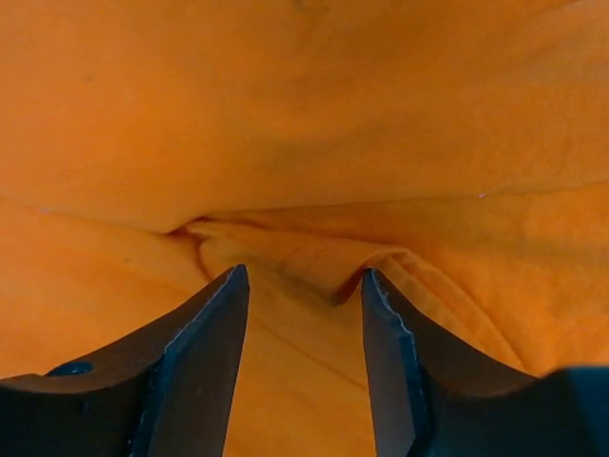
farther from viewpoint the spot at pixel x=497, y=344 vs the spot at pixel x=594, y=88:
The spot at pixel x=497, y=344
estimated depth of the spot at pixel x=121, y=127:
17 centimeters
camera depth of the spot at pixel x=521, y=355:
16 centimeters
